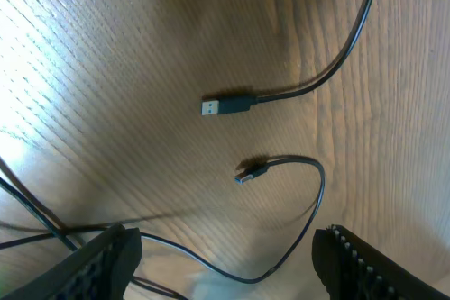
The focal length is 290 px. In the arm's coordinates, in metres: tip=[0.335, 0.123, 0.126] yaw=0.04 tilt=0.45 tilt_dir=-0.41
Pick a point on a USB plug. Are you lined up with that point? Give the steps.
USB plug: at (225, 106)
Going straight down, the gripper lands at: (146, 75)
Gap right in the image ≈ 0.054 m
Gap up in the image ≈ -0.033 m
Image right, in the arm's axes = (cos(yaw), sin(yaw)) = (cos(0.04), sin(0.04)) = (0.999, 0.040)
Image up, in the arm's axes = (-sin(yaw), cos(yaw)) = (-0.040, 0.999)
Move = gap right × image right + gap up × image up = 0.054 × (0.999, 0.040) + (-0.033) × (-0.040, 0.999) = (0.055, -0.031) m
New position = tip + move = (0.335, 0.123) + (0.055, -0.031) = (0.390, 0.092) m
Length of the move = √(0.055² + (-0.031)²) = 0.063 m
Lined up (within 0.02 m)? 0.063 ≥ 0.02, so no
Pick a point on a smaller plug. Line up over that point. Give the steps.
Smaller plug: at (249, 171)
Going straight down, the gripper lands at: (146, 75)
Gap right in the image ≈ 0.080 m
Gap up in the image ≈ -0.114 m
Image right, in the arm's axes = (cos(yaw), sin(yaw)) = (cos(0.04), sin(0.04)) = (0.999, 0.040)
Image up, in the arm's axes = (-sin(yaw), cos(yaw)) = (-0.040, 0.999)
Move = gap right × image right + gap up × image up = 0.080 × (0.999, 0.040) + (-0.114) × (-0.040, 0.999) = (0.084, -0.111) m
New position = tip + move = (0.335, 0.123) + (0.084, -0.111) = (0.419, 0.012) m
Length of the move = √(0.084² + (-0.111)²) = 0.139 m
Lined up to begin with (within 0.02 m)? 0.139 ≥ 0.02, so no
